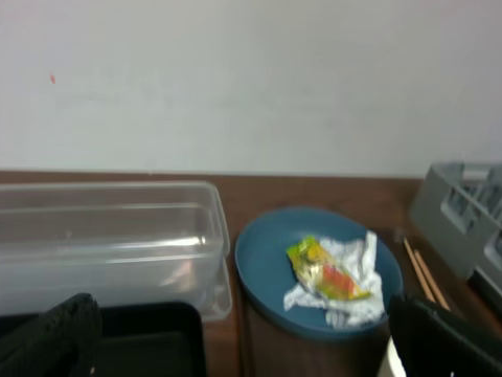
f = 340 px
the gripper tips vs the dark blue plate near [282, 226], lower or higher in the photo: lower
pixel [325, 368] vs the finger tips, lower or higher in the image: lower
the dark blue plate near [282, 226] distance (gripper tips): 40cm
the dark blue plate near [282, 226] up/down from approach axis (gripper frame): 19cm down
